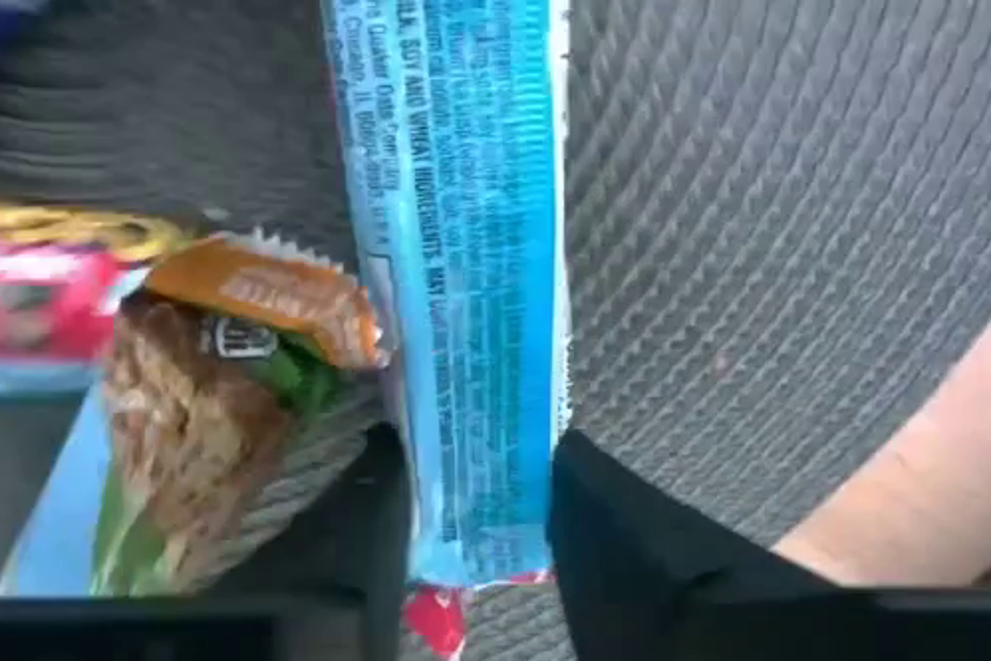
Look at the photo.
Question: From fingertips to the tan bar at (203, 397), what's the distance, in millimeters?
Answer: I estimate 48 mm.

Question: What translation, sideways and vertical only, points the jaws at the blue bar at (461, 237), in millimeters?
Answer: 6 mm left and 41 mm up.

